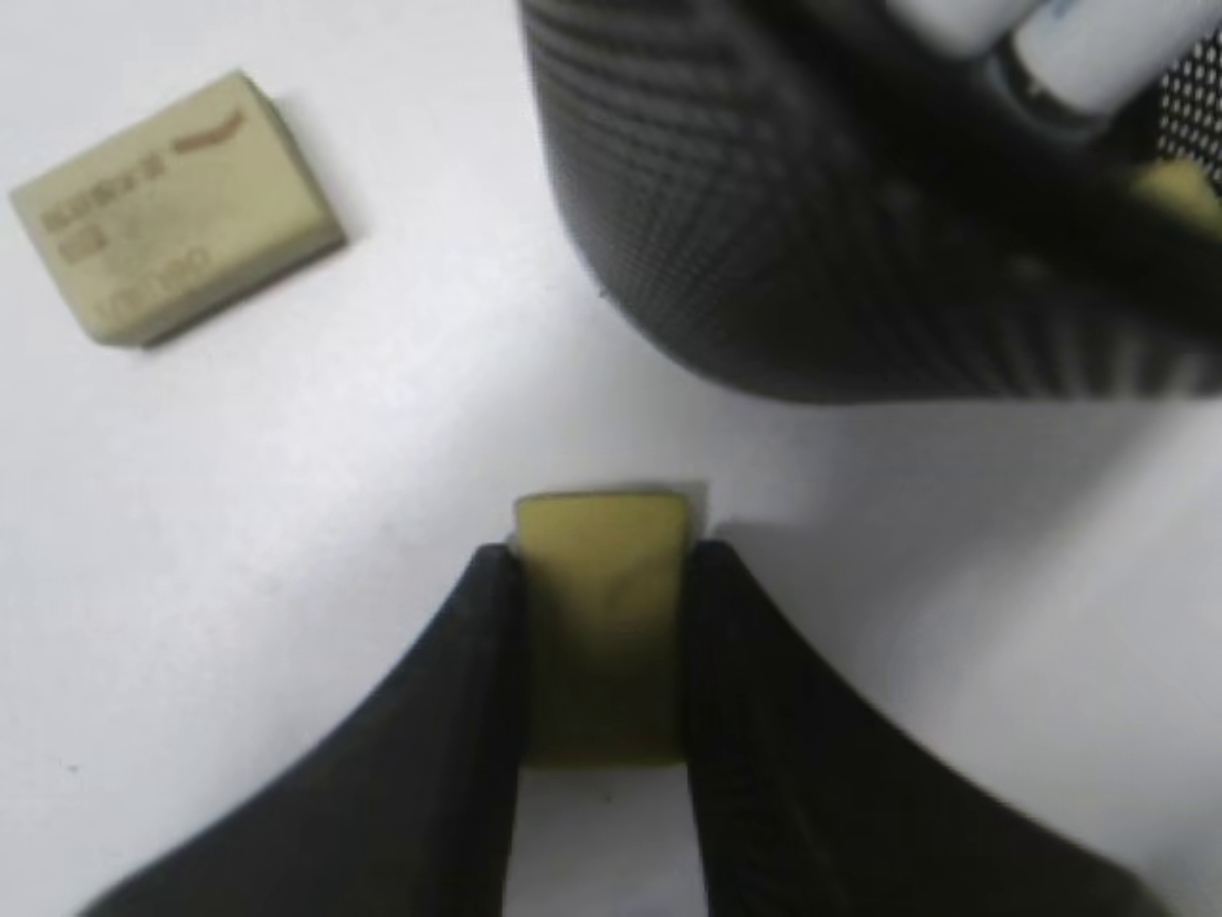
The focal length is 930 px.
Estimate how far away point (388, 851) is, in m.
0.062
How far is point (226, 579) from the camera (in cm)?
12.1
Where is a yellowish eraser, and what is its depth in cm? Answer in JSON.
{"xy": [600, 610], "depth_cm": 11.2}
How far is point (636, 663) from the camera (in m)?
0.112
